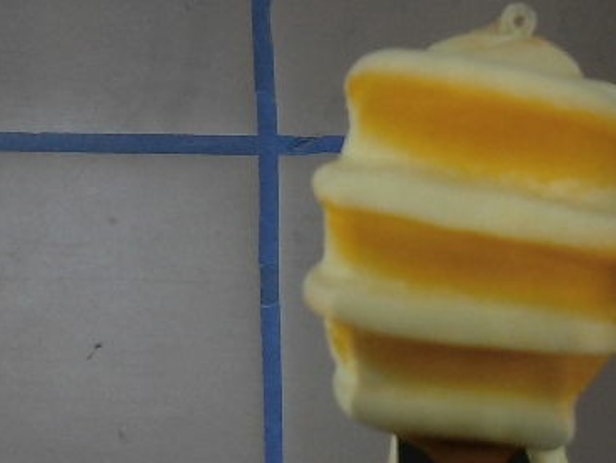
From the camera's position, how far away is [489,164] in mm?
121

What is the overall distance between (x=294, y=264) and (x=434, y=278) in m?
0.287

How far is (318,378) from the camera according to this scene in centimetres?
42.2

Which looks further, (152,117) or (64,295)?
(64,295)

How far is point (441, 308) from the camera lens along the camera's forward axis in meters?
0.121

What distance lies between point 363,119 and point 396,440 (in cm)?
6.1

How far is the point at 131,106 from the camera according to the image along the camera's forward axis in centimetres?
39.8

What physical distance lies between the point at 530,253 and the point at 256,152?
0.939 feet

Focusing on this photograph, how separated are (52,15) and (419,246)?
32.6cm

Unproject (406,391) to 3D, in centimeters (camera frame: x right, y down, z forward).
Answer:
(1.6, 2.5, 12.4)

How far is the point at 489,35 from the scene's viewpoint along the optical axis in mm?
132

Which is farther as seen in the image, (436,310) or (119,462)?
(119,462)

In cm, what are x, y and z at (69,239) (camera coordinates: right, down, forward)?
(-12.3, 0.4, 42.2)

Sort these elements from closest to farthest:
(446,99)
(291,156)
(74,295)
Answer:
(446,99) < (291,156) < (74,295)

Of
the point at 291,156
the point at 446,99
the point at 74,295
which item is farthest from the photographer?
the point at 74,295

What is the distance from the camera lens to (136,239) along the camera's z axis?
417 mm

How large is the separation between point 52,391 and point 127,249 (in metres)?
0.093

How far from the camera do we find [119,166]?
0.407 metres

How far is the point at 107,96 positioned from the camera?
0.398 meters

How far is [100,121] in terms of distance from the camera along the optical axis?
40.2 cm

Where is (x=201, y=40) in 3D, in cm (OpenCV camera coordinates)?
(-5.2, -9.4, 38.4)

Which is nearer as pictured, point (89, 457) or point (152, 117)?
point (152, 117)

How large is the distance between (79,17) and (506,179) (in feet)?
1.050
